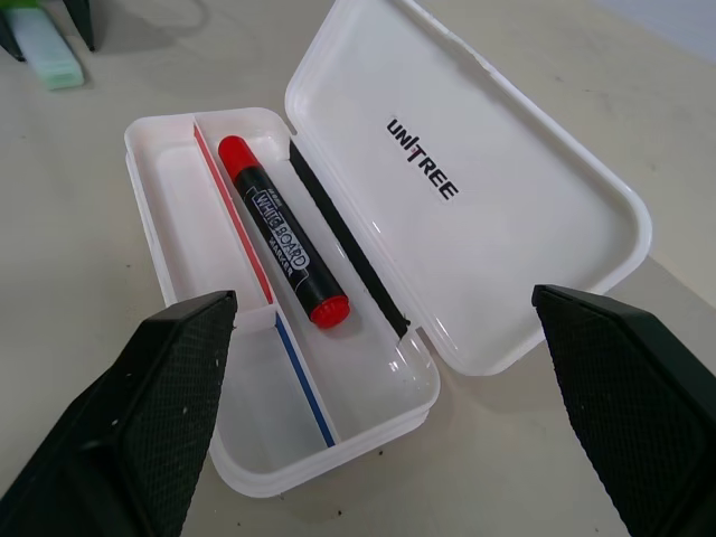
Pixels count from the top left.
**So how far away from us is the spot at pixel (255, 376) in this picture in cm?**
18.0 cm

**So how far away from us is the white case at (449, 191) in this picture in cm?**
18.6 cm

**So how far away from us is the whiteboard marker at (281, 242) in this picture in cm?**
19.9 cm

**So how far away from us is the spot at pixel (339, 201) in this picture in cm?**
22.9 cm

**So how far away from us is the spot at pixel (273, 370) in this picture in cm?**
18.2 cm

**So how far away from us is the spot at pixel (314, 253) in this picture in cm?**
19.6 cm

